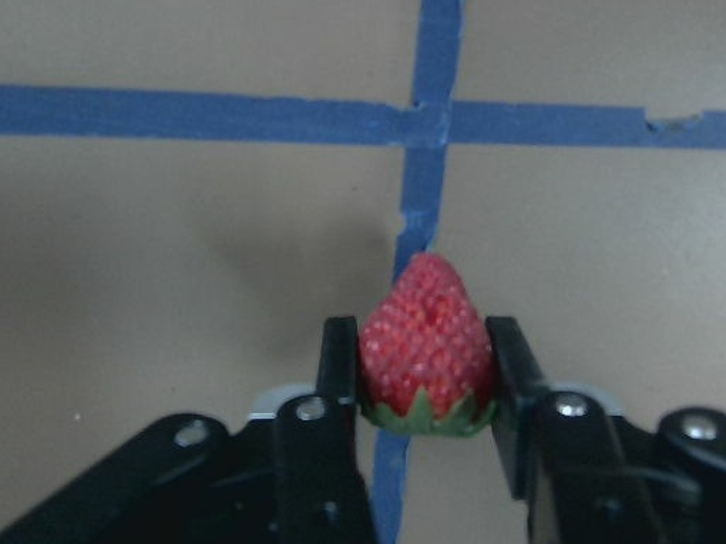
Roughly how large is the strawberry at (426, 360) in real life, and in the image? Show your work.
Physical size ≈ 4.0 cm
Edges: (420, 254), (431, 433)
Size in the image = √((431 - 420)² + (433 - 254)²) = 179 px
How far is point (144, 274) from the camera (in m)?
0.145
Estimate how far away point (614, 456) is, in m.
0.098
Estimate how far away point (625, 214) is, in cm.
16.9
